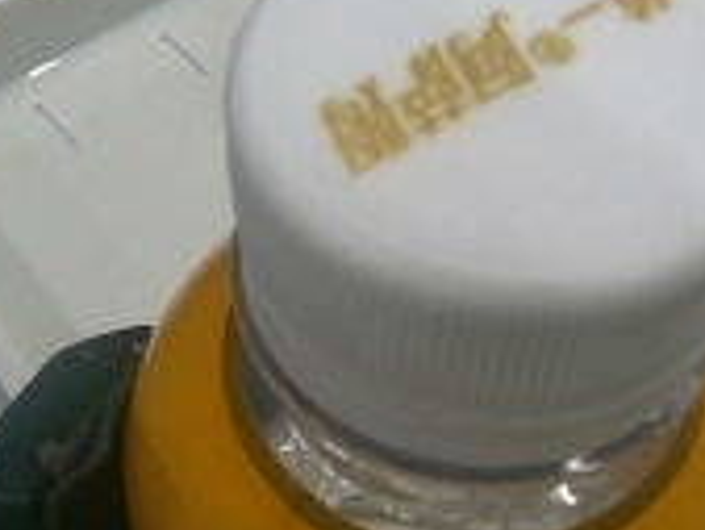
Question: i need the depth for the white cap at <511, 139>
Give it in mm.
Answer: The white cap at <511, 139> sits 51 millimetres from the camera.

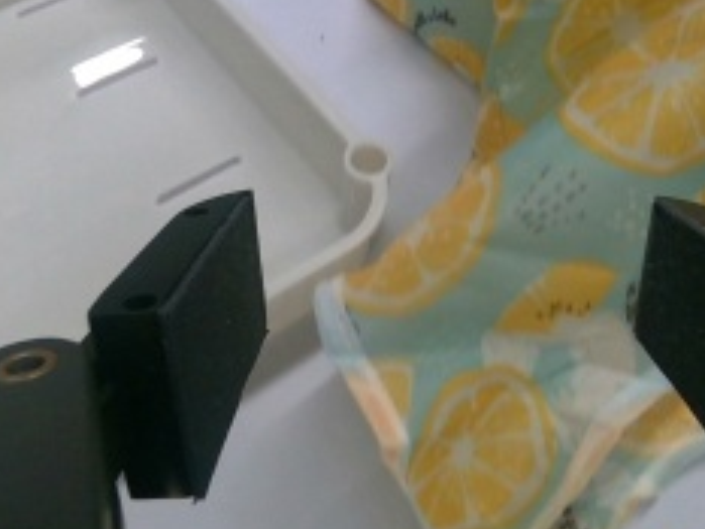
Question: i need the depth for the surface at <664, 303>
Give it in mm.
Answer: The surface at <664, 303> sits 98 millimetres from the camera.

